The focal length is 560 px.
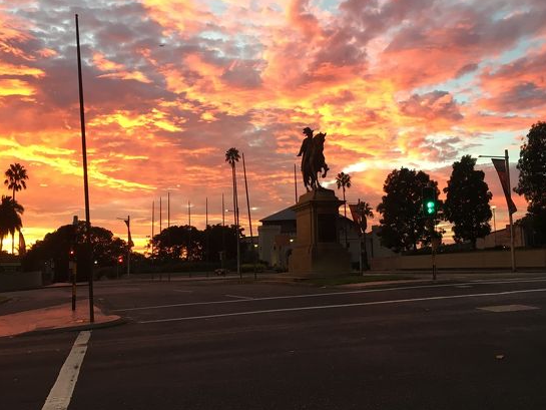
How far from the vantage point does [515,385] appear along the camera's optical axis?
22.7ft

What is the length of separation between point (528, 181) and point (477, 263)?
10.0 m

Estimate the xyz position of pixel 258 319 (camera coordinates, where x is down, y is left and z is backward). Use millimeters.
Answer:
(3139, 382, -15367)

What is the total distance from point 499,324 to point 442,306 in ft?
12.7

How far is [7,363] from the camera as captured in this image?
1027cm

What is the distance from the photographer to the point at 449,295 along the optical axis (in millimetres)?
18995

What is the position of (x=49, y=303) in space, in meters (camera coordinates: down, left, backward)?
(5.30, 12.04, -30.55)

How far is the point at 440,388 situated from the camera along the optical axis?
6.90 m

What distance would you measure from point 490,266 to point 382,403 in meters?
54.1

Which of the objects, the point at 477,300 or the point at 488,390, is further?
the point at 477,300

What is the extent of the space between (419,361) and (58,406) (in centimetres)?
513

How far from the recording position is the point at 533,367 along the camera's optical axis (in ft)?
25.8

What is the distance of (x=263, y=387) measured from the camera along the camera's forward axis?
738cm

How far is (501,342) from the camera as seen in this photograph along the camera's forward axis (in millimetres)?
9852

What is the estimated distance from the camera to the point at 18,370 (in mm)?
9464

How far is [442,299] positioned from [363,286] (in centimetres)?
703

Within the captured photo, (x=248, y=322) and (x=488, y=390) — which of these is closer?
(x=488, y=390)

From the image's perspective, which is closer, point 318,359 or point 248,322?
point 318,359

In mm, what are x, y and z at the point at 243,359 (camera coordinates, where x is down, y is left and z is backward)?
(2607, 489, -9456)

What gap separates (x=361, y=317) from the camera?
14.3 metres

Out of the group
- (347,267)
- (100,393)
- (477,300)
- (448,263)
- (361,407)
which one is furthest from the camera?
(448,263)

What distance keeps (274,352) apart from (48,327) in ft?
30.0

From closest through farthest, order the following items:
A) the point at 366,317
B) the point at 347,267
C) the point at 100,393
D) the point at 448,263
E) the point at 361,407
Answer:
the point at 361,407 → the point at 100,393 → the point at 366,317 → the point at 347,267 → the point at 448,263
